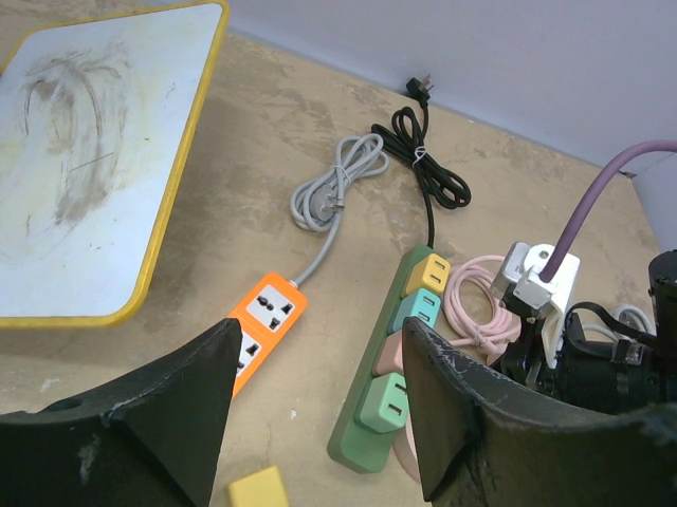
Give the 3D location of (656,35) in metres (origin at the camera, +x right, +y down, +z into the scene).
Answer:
(0.458, -0.325, 0.597)

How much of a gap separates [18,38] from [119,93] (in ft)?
0.696

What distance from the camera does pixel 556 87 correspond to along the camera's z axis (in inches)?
26.48

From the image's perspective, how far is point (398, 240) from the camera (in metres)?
0.506

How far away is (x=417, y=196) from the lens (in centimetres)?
55.4

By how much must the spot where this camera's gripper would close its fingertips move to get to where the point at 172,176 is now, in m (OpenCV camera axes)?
(-0.102, -0.076, 0.115)

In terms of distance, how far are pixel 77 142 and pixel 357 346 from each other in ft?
0.983

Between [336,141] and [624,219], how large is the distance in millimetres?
576

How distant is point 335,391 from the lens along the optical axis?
392 millimetres

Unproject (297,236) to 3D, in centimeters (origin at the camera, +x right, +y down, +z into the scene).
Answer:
(-5.0, -2.3, 44.9)

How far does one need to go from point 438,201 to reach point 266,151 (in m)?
0.232

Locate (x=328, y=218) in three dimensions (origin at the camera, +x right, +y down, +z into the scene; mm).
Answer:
(-17, -42, 447)

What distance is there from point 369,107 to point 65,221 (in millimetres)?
443

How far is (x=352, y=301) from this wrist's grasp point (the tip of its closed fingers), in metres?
0.296

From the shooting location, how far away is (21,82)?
0.349 metres

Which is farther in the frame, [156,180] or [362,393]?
[362,393]

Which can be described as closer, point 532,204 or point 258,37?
point 258,37

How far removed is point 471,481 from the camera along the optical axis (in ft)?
0.242

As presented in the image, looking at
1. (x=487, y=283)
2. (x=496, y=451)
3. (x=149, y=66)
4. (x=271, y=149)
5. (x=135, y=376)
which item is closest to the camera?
(x=496, y=451)

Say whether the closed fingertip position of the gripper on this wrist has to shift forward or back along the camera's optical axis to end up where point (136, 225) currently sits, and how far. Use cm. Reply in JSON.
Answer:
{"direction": "forward", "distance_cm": 10.1}

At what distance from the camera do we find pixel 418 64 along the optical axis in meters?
0.637

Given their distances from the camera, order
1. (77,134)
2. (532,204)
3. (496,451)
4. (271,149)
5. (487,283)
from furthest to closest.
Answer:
1. (532,204)
2. (487,283)
3. (271,149)
4. (77,134)
5. (496,451)

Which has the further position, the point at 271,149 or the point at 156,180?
the point at 271,149

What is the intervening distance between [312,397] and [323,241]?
0.551 ft

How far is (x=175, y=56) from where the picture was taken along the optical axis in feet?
1.071

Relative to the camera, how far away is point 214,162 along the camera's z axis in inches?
17.66

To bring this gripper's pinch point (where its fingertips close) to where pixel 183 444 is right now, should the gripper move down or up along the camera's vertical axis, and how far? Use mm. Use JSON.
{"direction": "down", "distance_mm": 17}
